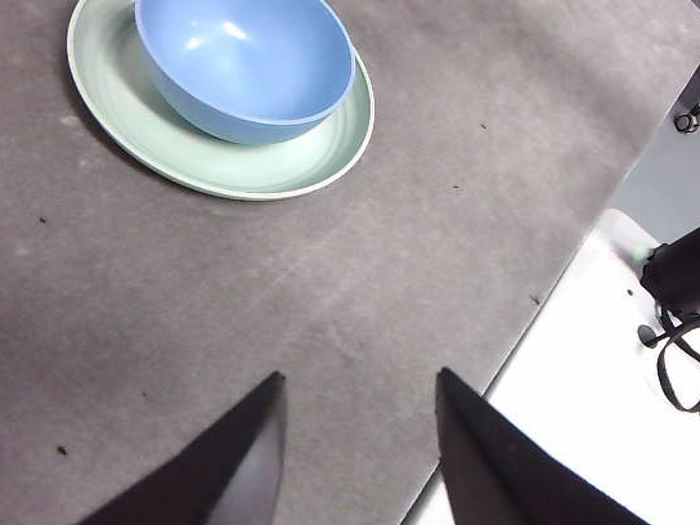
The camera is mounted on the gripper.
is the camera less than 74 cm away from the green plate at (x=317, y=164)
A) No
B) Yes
B)
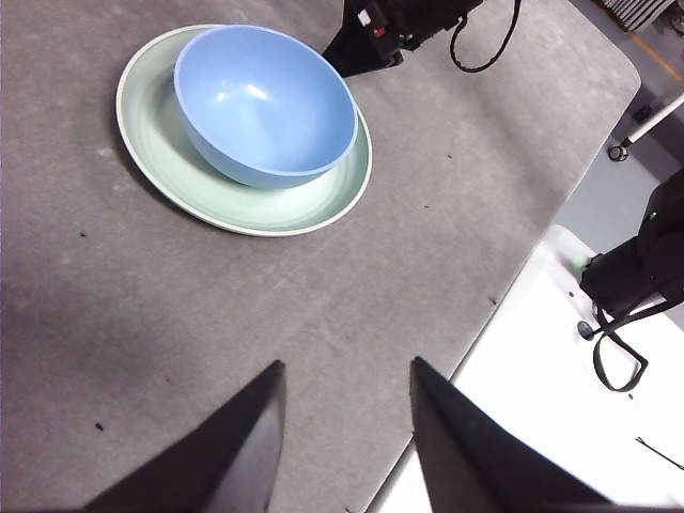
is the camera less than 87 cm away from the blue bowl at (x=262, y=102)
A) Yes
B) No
A)
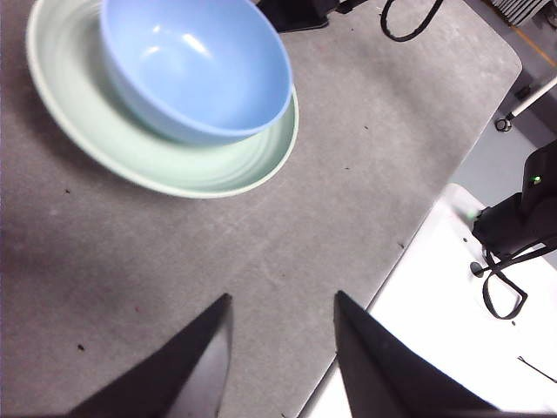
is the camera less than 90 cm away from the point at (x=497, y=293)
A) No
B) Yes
B)
